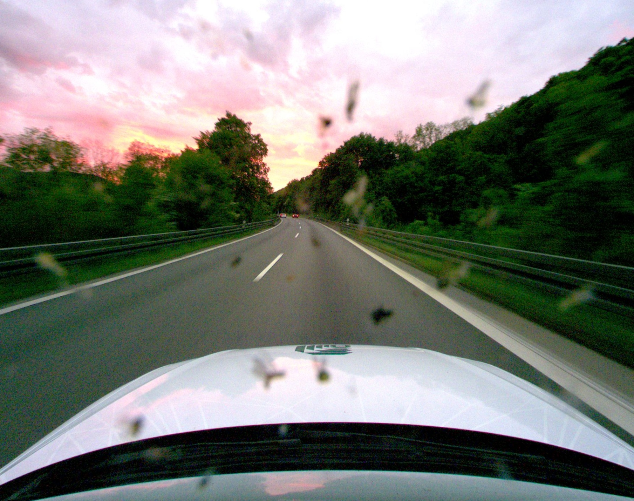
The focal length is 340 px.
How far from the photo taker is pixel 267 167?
6098cm

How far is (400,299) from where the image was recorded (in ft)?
21.0

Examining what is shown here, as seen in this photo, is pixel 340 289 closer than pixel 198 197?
Yes

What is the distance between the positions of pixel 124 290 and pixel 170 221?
18656 mm

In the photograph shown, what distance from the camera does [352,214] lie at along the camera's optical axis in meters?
66.1

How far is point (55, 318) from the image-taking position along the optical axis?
550 centimetres

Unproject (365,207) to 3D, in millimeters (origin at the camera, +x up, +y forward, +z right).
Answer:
(8743, 68414, 9841)

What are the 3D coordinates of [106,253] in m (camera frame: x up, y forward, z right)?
(-0.07, 10.05, -6.19)

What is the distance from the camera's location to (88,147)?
65.0m

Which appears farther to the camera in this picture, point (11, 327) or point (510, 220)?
point (510, 220)

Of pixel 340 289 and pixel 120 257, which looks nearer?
pixel 340 289

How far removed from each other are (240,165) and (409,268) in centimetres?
4137

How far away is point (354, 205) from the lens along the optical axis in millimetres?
66546

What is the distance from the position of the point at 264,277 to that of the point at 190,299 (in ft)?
8.38

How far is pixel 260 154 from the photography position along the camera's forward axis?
58106 mm

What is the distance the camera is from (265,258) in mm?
13367

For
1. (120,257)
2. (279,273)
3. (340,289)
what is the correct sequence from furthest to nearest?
(120,257), (279,273), (340,289)

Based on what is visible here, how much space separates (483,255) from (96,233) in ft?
44.5

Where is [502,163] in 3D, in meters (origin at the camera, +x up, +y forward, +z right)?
(19.76, 76.25, 42.50)

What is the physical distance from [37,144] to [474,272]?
73.4 m

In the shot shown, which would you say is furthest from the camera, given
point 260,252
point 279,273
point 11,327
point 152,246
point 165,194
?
point 165,194

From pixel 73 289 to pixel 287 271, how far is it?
506cm

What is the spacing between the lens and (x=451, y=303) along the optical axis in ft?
20.0
